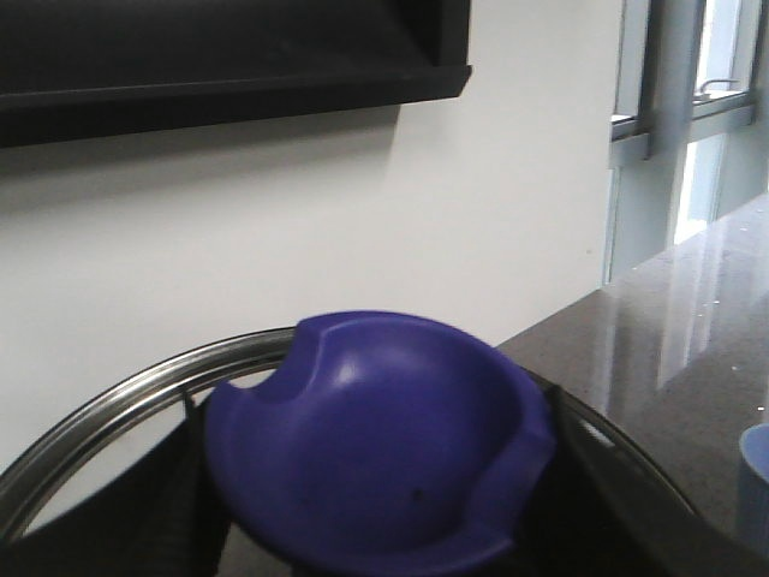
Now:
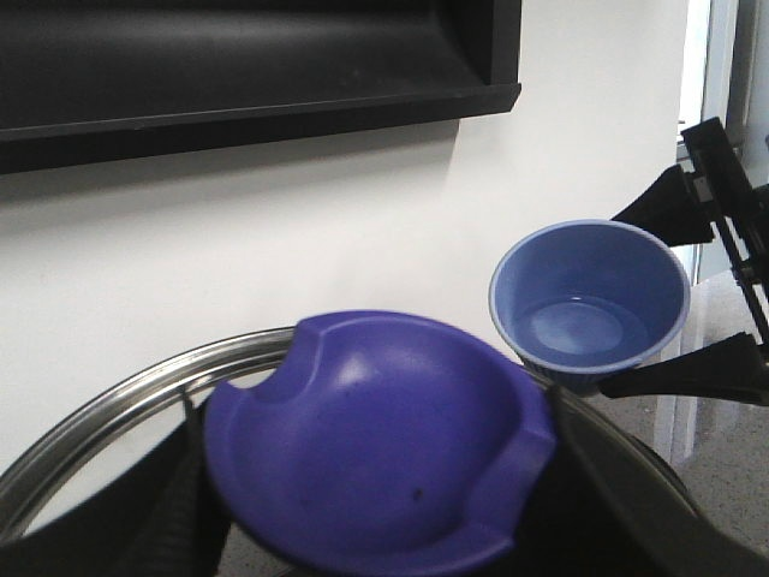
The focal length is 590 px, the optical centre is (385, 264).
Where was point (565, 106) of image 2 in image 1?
[507, 92]
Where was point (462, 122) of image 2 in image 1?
[402, 107]
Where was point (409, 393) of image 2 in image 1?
moved
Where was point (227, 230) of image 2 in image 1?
[130, 233]
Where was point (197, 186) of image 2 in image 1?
[89, 181]
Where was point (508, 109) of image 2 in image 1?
[456, 95]
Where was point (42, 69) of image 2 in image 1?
out of view
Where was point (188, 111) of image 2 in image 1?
[73, 86]
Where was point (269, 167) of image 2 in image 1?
[182, 157]
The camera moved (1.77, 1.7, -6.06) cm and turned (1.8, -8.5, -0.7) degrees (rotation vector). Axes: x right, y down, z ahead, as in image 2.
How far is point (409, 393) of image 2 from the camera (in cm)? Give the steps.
In image 1: it moved, so can't triangulate
Depth by eye ≈ 11.5 cm
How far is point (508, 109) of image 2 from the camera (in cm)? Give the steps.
In image 1: (456, 95)
Lens distortion: small
Without the rotation = (456, 95) rotated by (-1.8, 8.5, 0.7) degrees = (548, 112)
Shift in x = 548 - 508 = 40 px
Pixels from centre = 548 - 385 = 163 px
Depth = (focal length * move right - pixels from centre * move ahead) / shift = (590 * 1.77 - 163 * (-6.06)) / 40 = (1044.3 - (-987.78)) / 40 = 2032.08 / 40 = 50.8 cm
